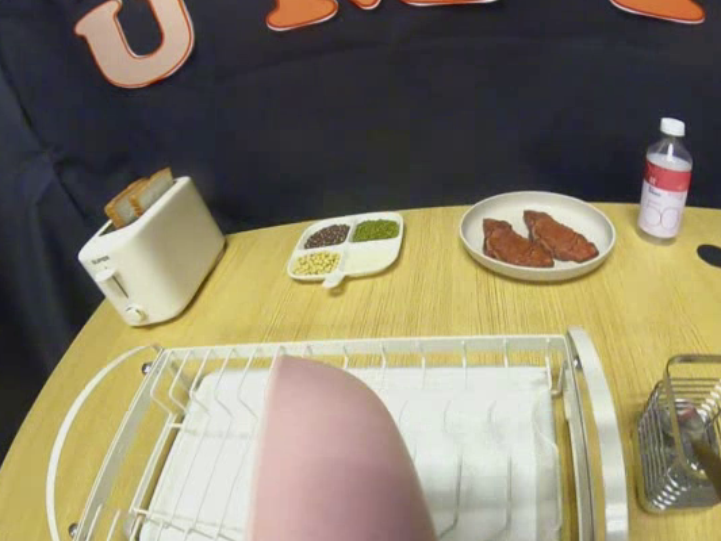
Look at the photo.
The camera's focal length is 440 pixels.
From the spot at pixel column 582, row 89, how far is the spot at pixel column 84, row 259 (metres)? About 0.713 m apart.
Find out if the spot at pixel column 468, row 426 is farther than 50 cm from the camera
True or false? false
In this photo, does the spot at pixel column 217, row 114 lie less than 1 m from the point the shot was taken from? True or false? true
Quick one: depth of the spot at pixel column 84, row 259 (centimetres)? The spot at pixel column 84, row 259 sits about 50.4 cm away.
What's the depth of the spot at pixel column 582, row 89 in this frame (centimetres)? Its depth is about 53.1 cm.
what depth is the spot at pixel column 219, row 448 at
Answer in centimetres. Around 36.8 cm.
